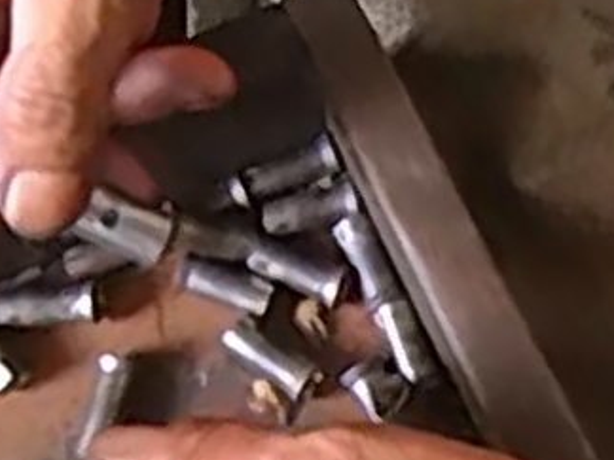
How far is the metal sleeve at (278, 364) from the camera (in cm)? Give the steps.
Edges: (225, 330), (312, 394)
True size ≈ 2.7 cm
Size in the image = √((312 − 225)² + (394 − 330)²) = 108 px
Focal length ≈ 1400 px
Depth = focal length × true size / size in the image = 1400 × 2.7 / 108 = 35.0 cm
